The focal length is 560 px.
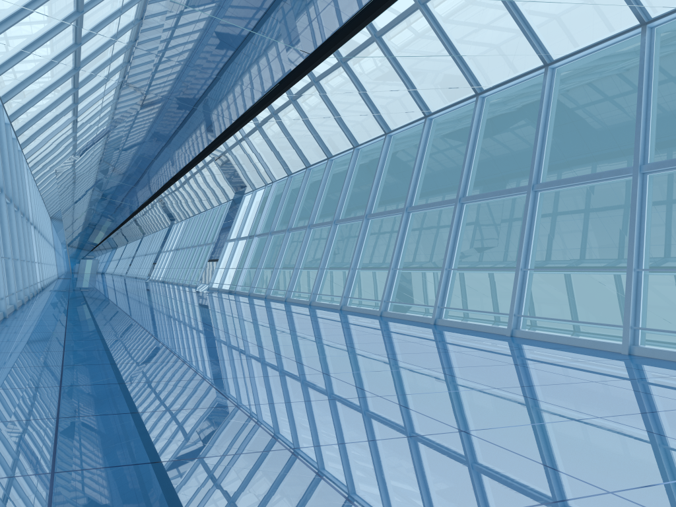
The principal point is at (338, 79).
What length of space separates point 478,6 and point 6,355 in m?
5.98

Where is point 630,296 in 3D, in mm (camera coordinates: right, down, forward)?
(3507, 2610, 6710)

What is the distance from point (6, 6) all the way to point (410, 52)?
5860 mm

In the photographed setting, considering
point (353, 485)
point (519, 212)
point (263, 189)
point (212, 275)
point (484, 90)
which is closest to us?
point (353, 485)

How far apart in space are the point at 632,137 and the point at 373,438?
188ft

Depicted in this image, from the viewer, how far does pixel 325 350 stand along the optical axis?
6.16 m

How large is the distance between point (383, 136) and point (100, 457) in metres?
13.3

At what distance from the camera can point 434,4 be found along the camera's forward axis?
6213 mm

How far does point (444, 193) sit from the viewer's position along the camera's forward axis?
42.4 m

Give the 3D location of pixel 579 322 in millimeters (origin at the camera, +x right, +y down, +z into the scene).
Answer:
(3139, 3155, 7251)

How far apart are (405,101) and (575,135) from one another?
45338 millimetres

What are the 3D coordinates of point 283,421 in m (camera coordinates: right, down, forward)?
(-0.31, 1.93, 3.15)

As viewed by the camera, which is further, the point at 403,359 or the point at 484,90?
the point at 484,90

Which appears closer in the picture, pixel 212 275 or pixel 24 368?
pixel 24 368

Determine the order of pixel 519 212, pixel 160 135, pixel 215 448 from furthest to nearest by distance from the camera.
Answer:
1. pixel 519 212
2. pixel 160 135
3. pixel 215 448

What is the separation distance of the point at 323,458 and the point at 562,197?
50.9 m

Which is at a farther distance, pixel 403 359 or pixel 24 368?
pixel 403 359

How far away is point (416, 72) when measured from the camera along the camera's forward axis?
30.0 feet

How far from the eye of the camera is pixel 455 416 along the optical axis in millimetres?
3352

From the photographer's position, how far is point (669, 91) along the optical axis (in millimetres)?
54652

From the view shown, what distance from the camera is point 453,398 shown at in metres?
3.87

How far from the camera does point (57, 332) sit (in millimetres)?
7205

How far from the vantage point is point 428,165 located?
42908mm
